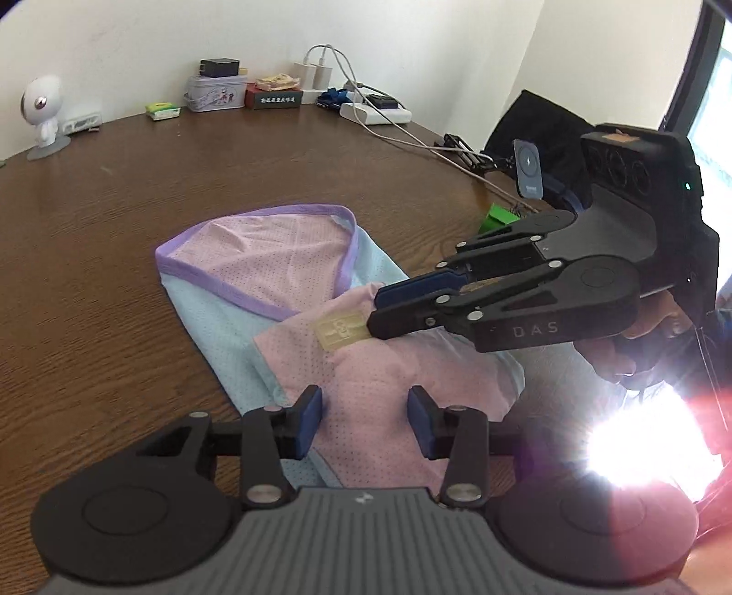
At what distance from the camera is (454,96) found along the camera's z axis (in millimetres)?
942

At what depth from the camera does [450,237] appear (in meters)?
0.342

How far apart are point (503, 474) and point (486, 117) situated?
4.348ft

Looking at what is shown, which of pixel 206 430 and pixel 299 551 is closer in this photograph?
pixel 299 551

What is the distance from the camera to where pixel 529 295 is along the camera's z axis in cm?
13.6

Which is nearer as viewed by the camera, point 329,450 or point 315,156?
point 329,450

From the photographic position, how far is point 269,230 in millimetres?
273

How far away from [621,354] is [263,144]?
1.504 ft

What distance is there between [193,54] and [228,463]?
2.216 feet

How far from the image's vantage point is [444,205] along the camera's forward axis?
394mm

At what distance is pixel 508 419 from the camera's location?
7.97 inches

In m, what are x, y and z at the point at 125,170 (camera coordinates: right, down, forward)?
(-0.285, -0.167, 0.304)

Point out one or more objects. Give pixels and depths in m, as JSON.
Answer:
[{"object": "brown table", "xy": [137, 192], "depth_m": 0.279}]

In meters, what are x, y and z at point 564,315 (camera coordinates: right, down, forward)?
(0.080, 0.002, 0.122)

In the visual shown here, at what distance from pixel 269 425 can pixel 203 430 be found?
19mm

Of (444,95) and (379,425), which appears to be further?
(444,95)

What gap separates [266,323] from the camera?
20.7cm

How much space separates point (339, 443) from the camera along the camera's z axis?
0.146m
